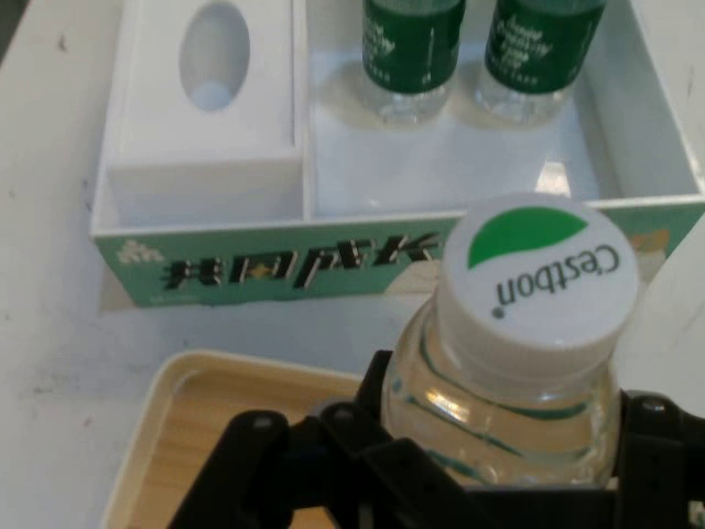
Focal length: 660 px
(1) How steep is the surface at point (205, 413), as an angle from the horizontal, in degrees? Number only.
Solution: 1
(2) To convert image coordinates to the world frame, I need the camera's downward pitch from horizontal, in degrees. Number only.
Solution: 61
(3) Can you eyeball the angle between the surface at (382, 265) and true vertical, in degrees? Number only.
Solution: 0
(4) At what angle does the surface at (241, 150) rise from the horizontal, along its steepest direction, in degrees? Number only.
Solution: 1
